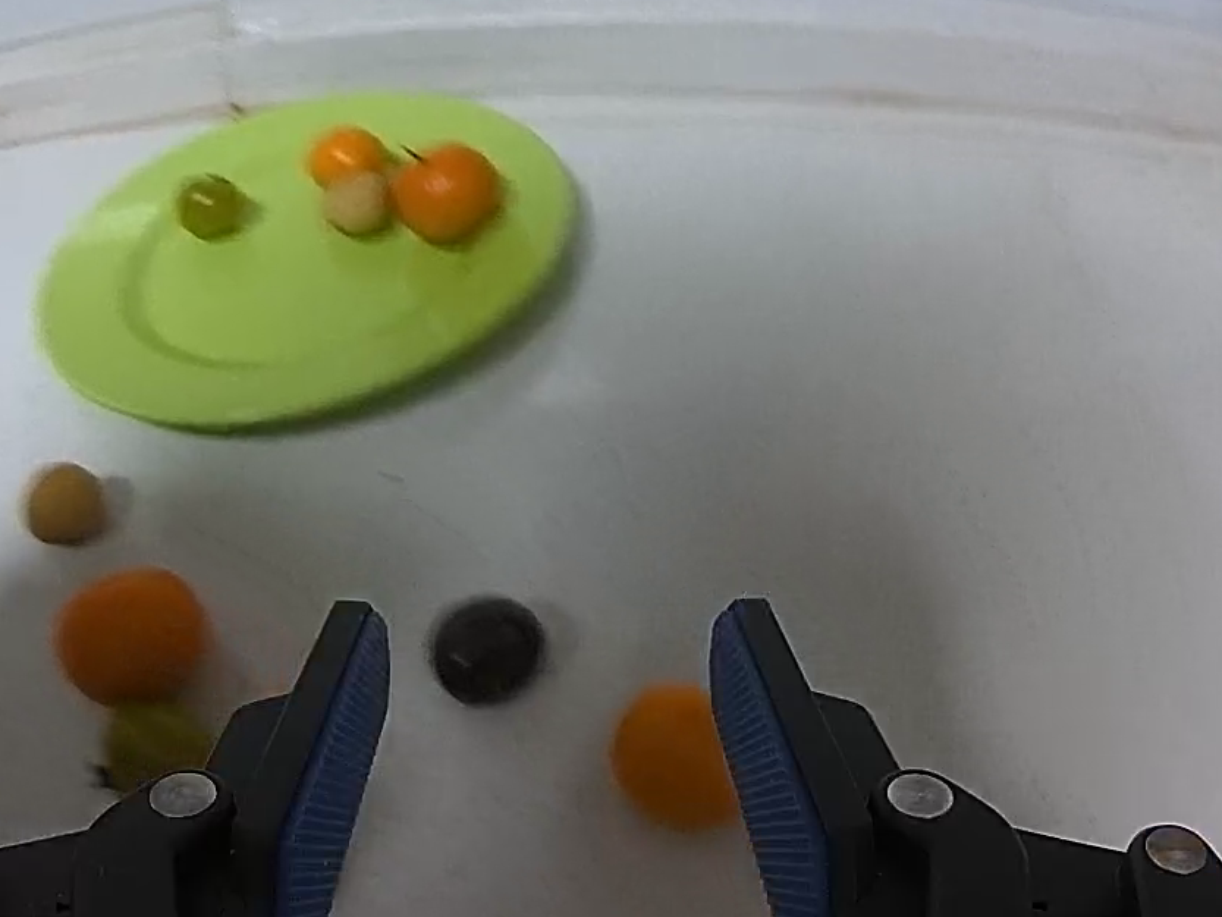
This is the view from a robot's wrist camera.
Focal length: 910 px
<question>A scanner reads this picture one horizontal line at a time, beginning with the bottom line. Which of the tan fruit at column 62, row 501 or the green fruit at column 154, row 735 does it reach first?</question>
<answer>the green fruit</answer>
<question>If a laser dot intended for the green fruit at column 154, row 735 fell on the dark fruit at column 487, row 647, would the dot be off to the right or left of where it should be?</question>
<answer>right</answer>
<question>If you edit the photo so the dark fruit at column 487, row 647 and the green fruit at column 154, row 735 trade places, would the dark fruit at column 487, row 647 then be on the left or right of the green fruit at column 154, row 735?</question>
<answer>left</answer>
